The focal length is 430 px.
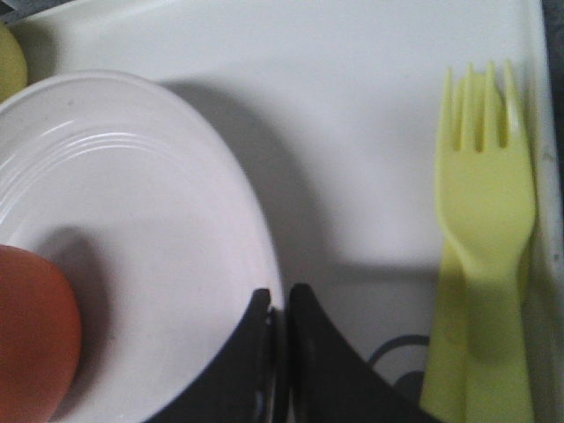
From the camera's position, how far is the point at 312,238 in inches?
5.63

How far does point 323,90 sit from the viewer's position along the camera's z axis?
15.6cm

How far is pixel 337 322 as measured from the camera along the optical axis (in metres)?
0.132

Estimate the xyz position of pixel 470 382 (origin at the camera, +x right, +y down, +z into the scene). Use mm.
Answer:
(46, 43, 105)

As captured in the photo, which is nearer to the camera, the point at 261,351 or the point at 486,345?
the point at 261,351

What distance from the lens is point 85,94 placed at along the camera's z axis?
0.166 meters

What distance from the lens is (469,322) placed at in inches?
4.24

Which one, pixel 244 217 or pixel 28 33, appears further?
pixel 28 33

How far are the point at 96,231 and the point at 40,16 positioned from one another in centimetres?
14.0

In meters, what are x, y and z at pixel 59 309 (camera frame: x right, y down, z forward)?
(-0.074, 0.037, 0.148)

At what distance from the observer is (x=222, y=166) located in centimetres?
14.7

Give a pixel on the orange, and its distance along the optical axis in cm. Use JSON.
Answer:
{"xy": [31, 335], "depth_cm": 13.3}

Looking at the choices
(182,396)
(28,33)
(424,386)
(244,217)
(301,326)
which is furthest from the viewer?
(28,33)

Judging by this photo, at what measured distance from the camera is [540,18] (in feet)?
0.392

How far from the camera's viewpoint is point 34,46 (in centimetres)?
23.9

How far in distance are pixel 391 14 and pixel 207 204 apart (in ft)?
0.303

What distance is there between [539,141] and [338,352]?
7.7cm

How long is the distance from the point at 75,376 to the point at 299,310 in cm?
10.7
